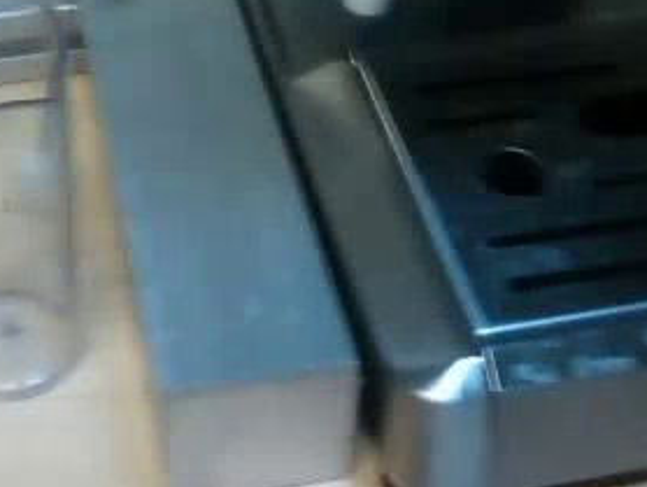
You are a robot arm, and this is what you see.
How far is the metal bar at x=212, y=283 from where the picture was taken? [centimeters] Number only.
36.7
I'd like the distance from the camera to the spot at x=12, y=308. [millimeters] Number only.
372
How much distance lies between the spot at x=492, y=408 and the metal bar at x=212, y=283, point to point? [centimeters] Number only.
7.9
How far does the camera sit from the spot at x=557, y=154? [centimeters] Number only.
40.0
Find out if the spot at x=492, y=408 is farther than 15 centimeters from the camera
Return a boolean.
true
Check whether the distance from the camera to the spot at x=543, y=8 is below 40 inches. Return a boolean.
true
